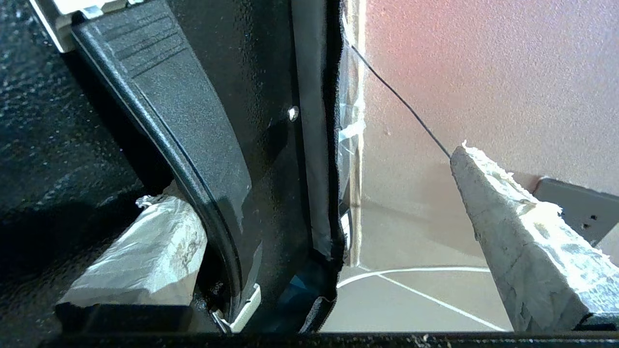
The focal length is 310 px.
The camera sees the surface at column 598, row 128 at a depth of 13 in.
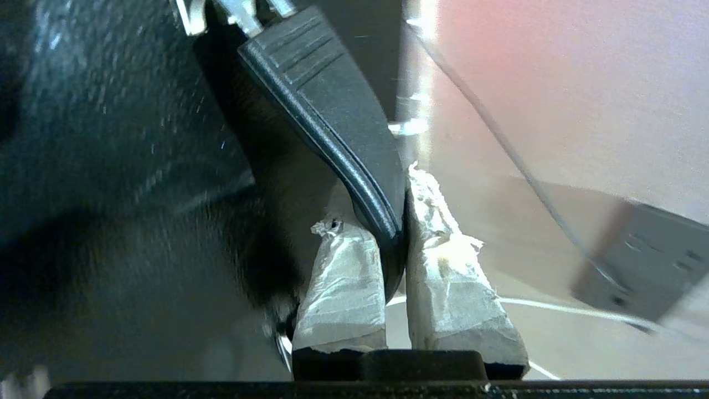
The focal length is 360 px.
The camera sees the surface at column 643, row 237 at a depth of 14 in.
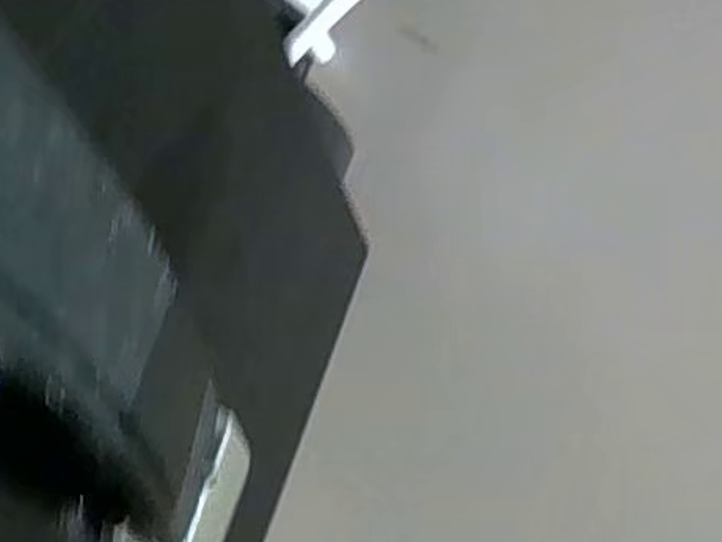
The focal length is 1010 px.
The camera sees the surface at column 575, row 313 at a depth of 19 in.
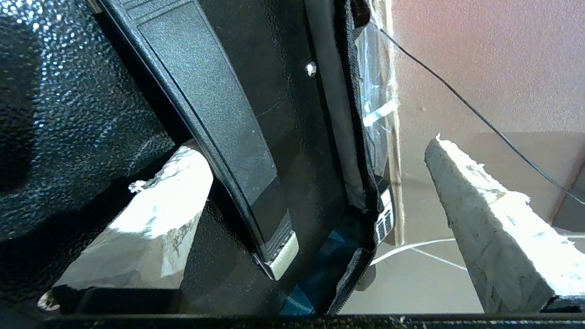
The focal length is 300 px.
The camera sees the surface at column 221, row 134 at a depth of 4 in.
